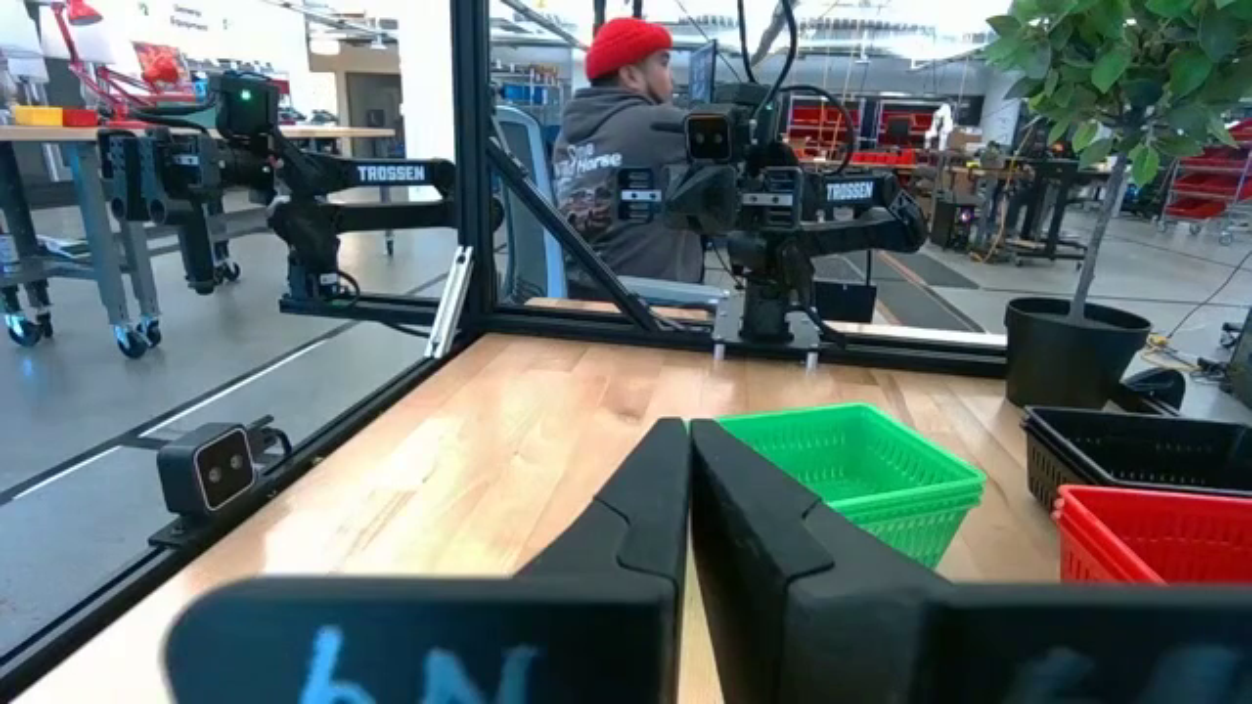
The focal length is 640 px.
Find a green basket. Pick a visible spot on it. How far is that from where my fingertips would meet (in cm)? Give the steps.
Where the fingertips would meet: at (684, 459), depth ≈ 10.9 cm
Green basket: at (853, 433), depth ≈ 44.7 cm
Forward = object depth - fingertip depth = 44.7 - 10.9 = 33.8 cm
Right of the fingertips ≈ 15.3 cm
Down from the fingertips ≈ 3.9 cm
Total distance = √(forward² + right² + down²) = √(33.8² + 15.3² + 3.9²) = 37.3 cm
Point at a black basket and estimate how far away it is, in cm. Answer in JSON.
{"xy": [1123, 442], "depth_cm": 47.0}
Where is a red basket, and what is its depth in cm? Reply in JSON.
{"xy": [1145, 519], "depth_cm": 34.7}
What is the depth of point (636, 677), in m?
0.036
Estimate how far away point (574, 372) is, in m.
0.696
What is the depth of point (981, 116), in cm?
461.6
